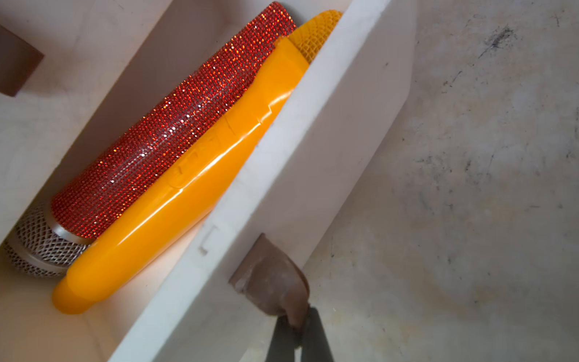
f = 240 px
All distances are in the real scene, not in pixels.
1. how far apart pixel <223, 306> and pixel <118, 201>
approximately 4.6 in
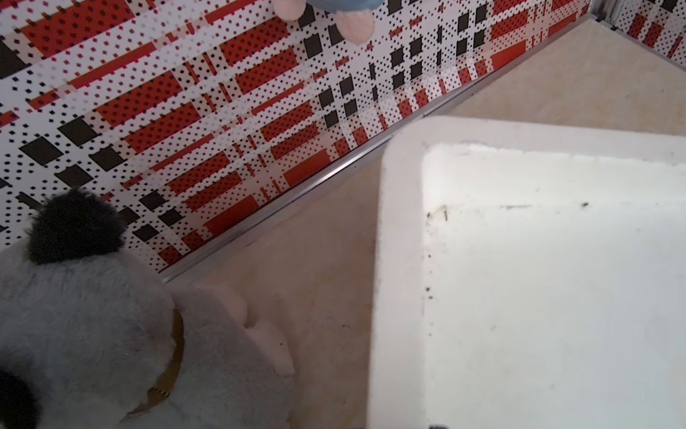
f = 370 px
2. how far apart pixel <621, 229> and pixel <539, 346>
approximately 2.6 in
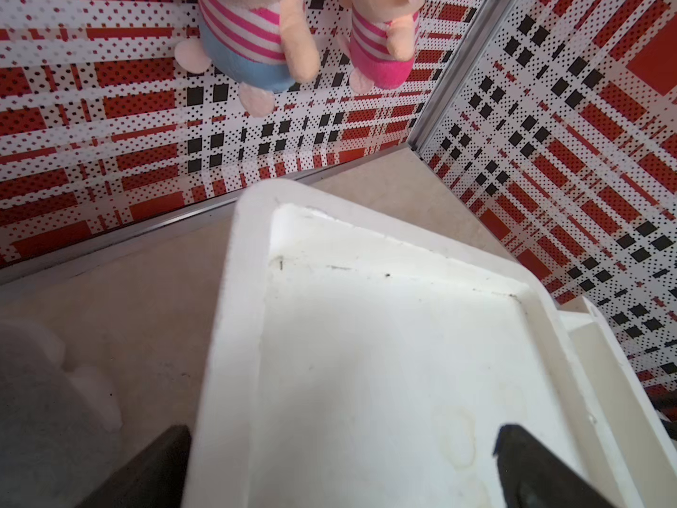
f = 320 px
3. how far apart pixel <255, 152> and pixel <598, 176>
approximately 23.2 in
